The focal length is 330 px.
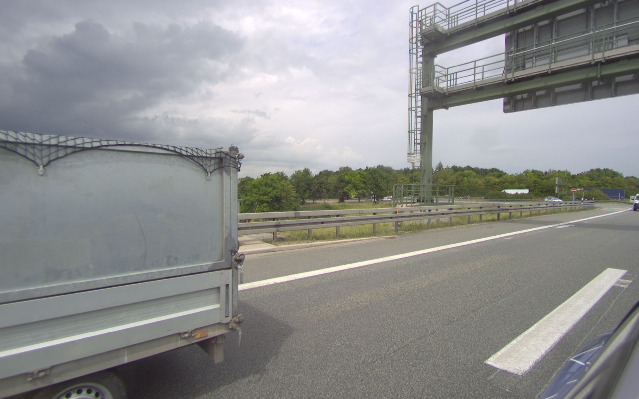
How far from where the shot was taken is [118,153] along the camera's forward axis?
76.1 inches

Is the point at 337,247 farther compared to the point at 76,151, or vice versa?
the point at 337,247

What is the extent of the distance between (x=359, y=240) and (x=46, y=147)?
9730 mm

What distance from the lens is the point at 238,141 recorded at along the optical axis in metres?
2.41

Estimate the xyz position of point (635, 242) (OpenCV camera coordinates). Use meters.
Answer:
(9.77, 1.38, 10.08)

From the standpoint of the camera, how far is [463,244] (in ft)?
32.2

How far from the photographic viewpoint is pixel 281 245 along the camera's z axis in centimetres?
899

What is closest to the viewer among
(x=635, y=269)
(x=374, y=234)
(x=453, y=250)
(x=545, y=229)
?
(x=635, y=269)

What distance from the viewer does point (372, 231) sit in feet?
42.1

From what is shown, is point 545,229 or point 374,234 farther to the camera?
point 545,229

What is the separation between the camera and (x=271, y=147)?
262 cm

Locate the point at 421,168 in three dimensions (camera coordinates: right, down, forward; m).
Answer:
(5.77, -1.42, 17.99)

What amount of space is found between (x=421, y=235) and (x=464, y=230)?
2.65 m

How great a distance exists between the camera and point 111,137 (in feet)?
6.15

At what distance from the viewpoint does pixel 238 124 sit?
2.41 metres

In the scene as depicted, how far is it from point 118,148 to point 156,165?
0.23 m

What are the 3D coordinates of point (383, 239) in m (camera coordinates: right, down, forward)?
(2.29, 1.40, 11.07)

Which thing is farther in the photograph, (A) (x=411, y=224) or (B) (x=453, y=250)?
(A) (x=411, y=224)

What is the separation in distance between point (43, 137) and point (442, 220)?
1811 cm

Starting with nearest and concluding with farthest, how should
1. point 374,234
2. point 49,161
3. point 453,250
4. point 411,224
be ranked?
point 49,161 < point 453,250 < point 374,234 < point 411,224

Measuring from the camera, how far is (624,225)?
15708mm

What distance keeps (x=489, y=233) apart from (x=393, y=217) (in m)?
3.51

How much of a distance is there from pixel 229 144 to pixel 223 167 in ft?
0.53
